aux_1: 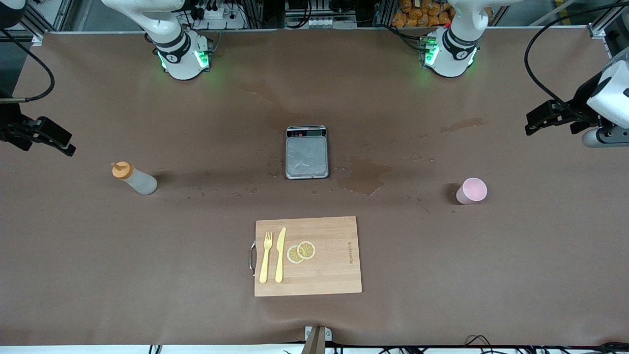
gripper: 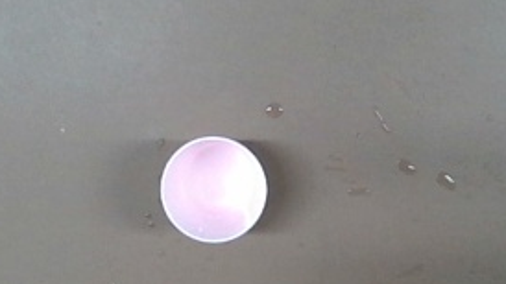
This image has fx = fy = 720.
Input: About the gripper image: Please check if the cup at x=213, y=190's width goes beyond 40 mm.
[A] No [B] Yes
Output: B
